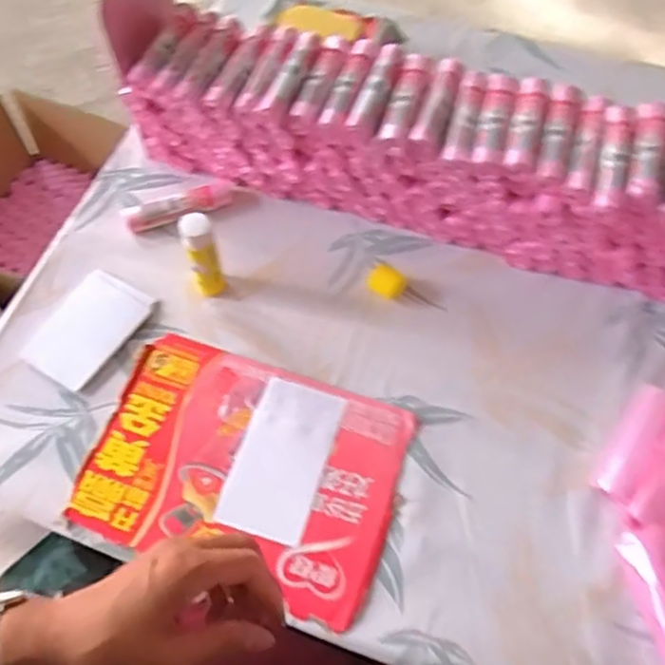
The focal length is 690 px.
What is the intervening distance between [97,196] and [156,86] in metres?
0.164

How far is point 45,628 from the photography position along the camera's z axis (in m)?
0.398

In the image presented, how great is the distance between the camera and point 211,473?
0.642 meters

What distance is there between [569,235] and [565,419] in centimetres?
17.9

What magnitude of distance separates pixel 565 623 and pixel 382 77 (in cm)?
52.7

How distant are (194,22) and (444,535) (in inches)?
23.00

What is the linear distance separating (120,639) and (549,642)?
0.347 metres

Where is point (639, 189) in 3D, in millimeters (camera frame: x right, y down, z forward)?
(275, -128, 623)

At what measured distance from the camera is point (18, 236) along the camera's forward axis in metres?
1.132

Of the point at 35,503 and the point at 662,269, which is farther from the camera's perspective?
the point at 662,269

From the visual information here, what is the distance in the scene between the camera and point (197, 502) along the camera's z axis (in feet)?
2.058

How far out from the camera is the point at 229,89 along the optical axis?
0.702 m

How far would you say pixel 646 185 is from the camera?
62.5 cm

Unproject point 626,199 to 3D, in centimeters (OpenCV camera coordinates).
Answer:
(26.4, -12.0, 62.5)

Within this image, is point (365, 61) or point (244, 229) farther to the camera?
point (244, 229)

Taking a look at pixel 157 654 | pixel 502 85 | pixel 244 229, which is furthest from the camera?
pixel 244 229

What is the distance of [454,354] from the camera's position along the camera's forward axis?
2.303 feet

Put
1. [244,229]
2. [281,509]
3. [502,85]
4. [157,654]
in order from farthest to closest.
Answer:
1. [244,229]
2. [502,85]
3. [281,509]
4. [157,654]

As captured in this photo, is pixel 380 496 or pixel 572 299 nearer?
pixel 380 496

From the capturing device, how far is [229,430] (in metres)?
0.663

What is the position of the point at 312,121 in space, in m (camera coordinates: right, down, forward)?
(-0.020, -0.208, 0.684)

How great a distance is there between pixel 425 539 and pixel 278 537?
128 millimetres

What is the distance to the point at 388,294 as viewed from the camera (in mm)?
723
